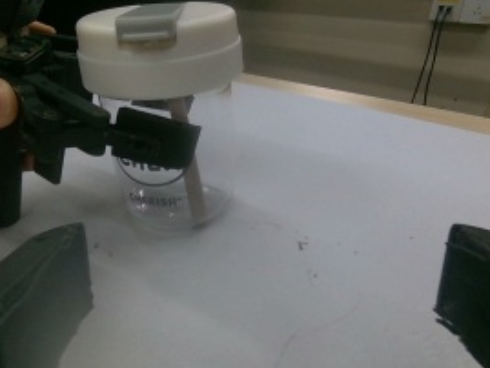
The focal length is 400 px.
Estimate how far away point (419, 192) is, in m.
0.268
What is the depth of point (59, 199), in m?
0.273
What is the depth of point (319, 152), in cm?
32.0
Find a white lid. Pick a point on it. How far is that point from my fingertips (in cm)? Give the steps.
Where the fingertips would meet: at (258, 237), depth ≈ 11.2 cm
White lid: at (183, 64), depth ≈ 17.6 cm
Ahead = object depth - fingertip depth = 17.6 - 11.2 = 6.4 cm
Right of the fingertips ≈ -2.8 cm
Down from the fingertips ≈ -7.3 cm
Distance = sqrt(ahead^2 + right^2 + down^2) = sqrt(6.4^2 + (-2.8)^2 + (-7.3)^2) = 10.1 cm
